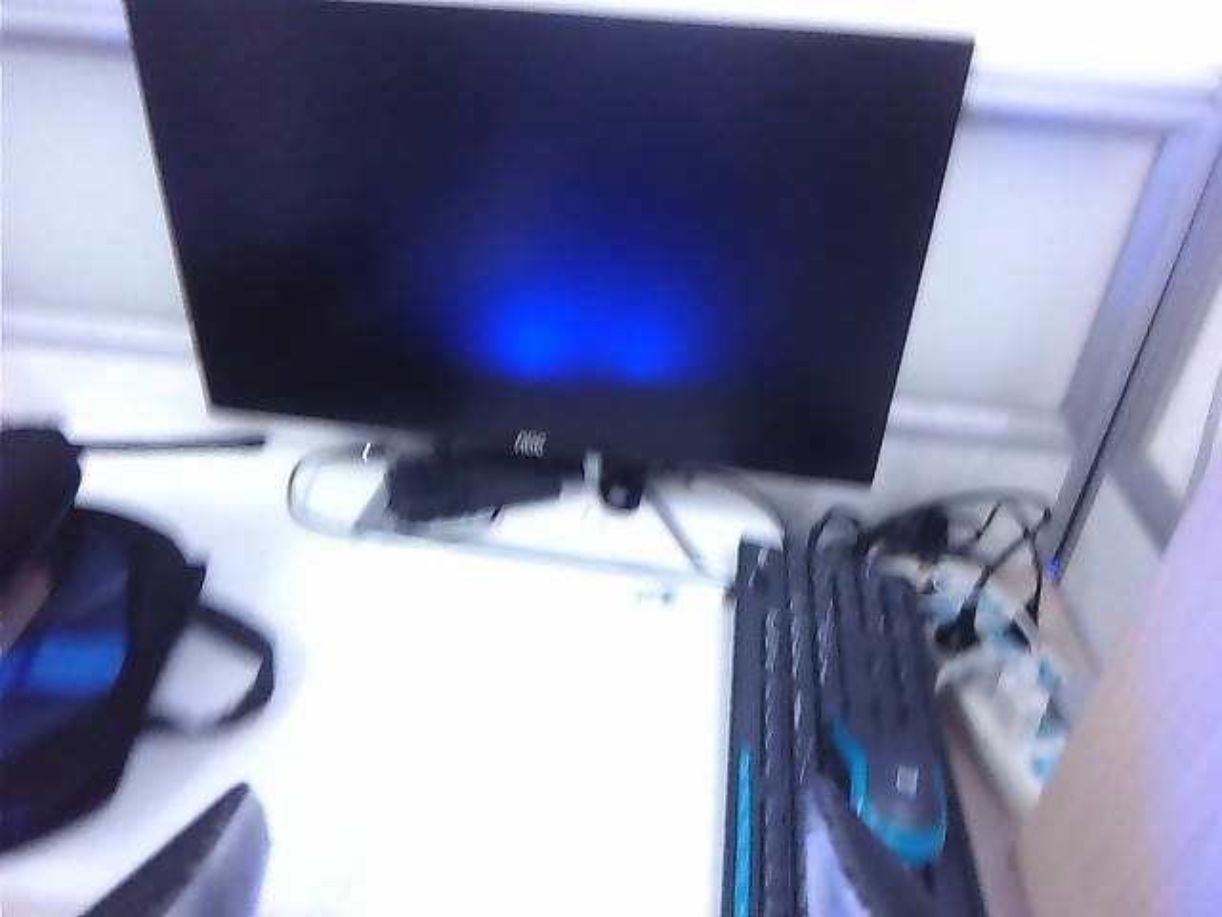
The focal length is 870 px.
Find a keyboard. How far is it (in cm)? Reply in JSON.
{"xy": [850, 654], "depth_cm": 59.6}
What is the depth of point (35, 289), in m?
0.841
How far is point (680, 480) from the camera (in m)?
0.808
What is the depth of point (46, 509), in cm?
58.7
